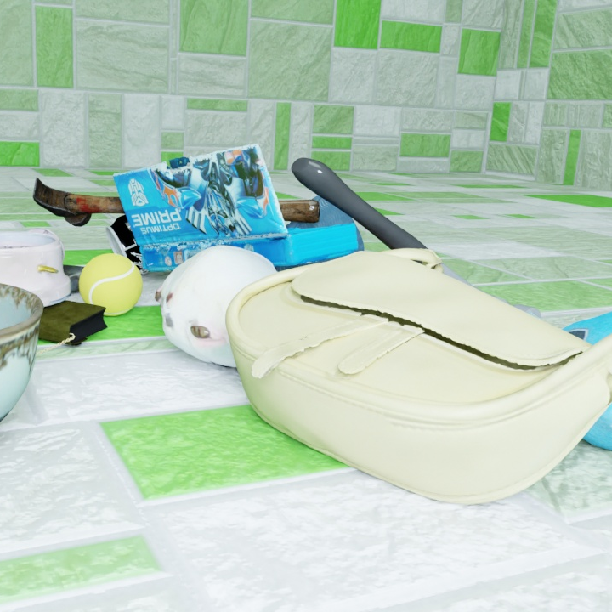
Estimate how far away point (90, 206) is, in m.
0.888
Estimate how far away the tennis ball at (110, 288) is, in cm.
81.3
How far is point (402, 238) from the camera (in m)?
0.763
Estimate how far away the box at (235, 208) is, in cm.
78.1
